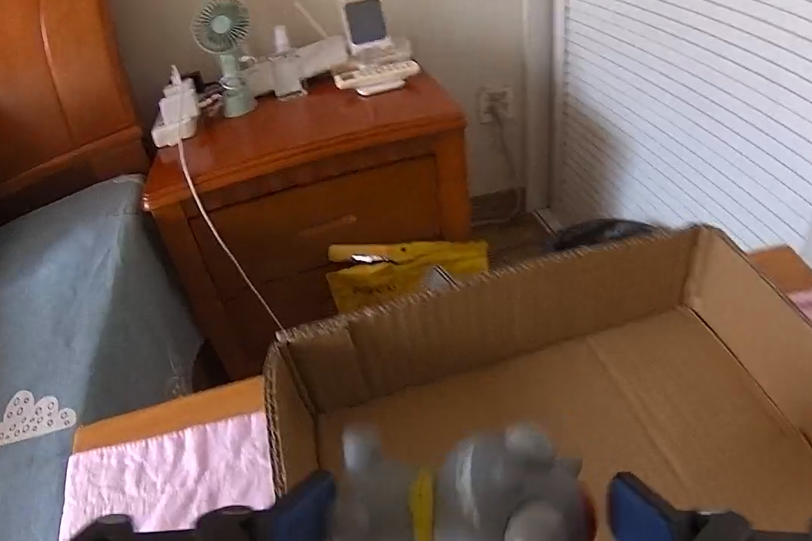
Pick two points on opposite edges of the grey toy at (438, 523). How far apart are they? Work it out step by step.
True size: about 6.0 cm
Edges: (331, 525), (595, 522)
Size in the image = sqrt((595 - 331)^2 + (525 - 522)^2) = 264 px
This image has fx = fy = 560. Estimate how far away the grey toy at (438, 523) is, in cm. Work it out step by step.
Depth = focal length * true size / size in the image = 560 * 6.0 / 264 = 12.7 cm
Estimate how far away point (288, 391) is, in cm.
25.8
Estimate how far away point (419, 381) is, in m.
0.311
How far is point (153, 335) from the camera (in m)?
0.668
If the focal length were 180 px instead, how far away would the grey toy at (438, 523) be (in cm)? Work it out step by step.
Depth = focal length * true size / size in the image = 180 * 6.0 / 264 = 4.1 cm
